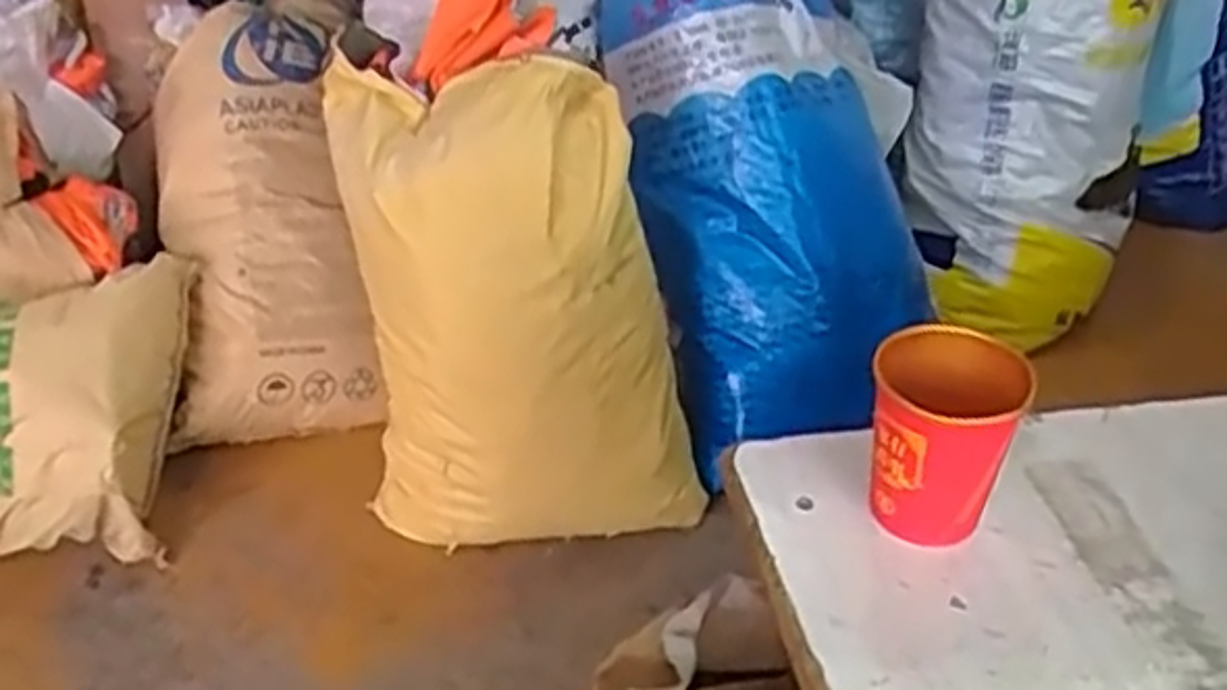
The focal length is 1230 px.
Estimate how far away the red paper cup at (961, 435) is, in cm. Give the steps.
Opposite edges: (951, 325), (951, 545)
True size ≈ 10.5 cm
Size in the image = 545 - 325 = 220 px
Distance from the camera = focal length × true size / size in the image = 1230 × 10.5 / 220 = 58.7 cm
